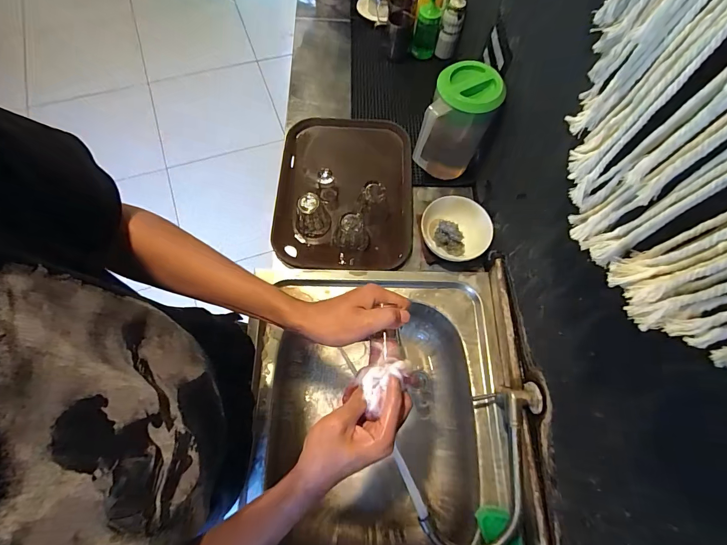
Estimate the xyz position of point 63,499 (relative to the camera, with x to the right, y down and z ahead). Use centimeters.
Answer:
(-17.3, 13.1, 20.5)

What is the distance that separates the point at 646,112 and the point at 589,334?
0.275 meters

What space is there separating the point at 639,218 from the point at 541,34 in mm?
483

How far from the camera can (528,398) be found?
0.561m

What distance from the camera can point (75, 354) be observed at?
23.6 cm

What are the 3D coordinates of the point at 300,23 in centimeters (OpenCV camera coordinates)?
(-19.8, -78.0, 111.5)

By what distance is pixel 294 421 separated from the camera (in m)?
0.740

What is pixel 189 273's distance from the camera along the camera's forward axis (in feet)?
1.255

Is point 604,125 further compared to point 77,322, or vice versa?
point 604,125

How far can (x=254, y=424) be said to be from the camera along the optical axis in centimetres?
61.5

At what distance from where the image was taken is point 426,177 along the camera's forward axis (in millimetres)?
867

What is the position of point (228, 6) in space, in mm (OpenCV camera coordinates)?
(-860, -1697, 2273)

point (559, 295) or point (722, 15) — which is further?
point (559, 295)

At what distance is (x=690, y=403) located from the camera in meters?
0.331

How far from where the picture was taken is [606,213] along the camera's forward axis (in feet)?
1.103

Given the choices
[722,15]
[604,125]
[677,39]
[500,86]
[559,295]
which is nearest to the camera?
[722,15]

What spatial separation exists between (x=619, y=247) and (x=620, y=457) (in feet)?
0.806

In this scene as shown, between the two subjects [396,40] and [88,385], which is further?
[396,40]

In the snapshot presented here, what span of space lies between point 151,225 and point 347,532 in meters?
0.641

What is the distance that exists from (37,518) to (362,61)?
4.009 ft

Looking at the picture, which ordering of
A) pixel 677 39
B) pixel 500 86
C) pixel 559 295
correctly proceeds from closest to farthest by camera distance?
pixel 677 39, pixel 559 295, pixel 500 86

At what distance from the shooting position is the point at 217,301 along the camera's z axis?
0.401 metres

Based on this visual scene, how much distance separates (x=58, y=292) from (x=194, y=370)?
17.5 centimetres
